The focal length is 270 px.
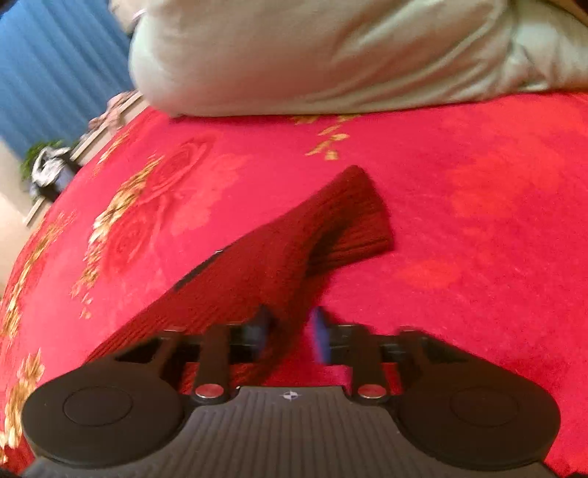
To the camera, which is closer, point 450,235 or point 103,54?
point 450,235

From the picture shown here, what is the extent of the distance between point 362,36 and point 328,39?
0.108 ft

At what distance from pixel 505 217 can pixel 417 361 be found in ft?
0.469

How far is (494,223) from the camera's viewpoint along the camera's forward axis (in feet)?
0.479

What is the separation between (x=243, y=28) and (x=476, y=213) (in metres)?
0.275

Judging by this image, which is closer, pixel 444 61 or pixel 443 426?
pixel 443 426

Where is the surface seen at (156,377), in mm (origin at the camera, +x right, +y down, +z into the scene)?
(-34, 33, 58)

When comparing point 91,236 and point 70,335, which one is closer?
point 70,335

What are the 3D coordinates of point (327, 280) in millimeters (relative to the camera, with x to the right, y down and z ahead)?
(22, 21, 169)

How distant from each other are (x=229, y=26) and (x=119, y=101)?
1.601 meters

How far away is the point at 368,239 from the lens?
164 millimetres

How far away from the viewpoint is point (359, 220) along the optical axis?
163mm

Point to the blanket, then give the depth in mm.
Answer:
[477,183], 167 mm

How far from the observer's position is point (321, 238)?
6.21 inches

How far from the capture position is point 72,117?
1473mm

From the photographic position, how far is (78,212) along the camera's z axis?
1.796 ft

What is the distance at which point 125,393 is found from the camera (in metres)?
0.049

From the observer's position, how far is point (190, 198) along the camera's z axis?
31.3 cm

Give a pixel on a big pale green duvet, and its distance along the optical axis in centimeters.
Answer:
(330, 55), 22.4 centimeters
